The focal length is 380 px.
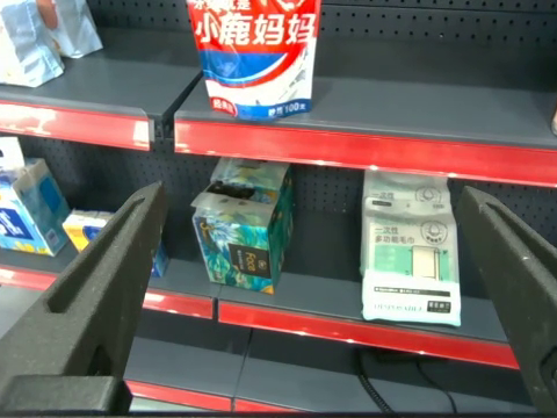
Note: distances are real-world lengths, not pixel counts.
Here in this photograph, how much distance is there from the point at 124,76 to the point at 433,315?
63.0 cm

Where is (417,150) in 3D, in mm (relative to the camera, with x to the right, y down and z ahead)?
(157, -66, 425)

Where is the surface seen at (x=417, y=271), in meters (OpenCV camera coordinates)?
(0.255, 0.114, 0.684)

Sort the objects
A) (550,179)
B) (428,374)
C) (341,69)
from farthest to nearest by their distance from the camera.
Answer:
(428,374) → (341,69) → (550,179)

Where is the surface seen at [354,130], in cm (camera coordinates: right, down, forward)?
(8.7, -8.9, 43.2)

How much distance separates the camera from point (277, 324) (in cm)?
69.7

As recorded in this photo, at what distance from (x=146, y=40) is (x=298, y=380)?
0.83 m

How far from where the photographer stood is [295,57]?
0.42 m

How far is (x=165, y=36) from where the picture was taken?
661 millimetres

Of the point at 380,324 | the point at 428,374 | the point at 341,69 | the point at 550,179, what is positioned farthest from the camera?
the point at 428,374

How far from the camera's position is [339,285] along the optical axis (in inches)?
29.28

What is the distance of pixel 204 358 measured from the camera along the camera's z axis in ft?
3.23

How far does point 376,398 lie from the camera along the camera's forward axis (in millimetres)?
918

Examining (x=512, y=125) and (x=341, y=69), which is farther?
(x=341, y=69)

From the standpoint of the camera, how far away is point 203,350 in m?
1.00

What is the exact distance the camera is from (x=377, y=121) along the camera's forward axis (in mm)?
443

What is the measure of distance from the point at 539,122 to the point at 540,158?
0.06m

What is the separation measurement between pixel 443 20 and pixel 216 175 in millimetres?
455

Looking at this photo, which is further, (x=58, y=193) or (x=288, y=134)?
(x=58, y=193)

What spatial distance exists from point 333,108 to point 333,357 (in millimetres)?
740

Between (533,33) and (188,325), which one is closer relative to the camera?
(533,33)

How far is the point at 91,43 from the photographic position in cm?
60.2

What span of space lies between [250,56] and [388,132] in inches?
6.88
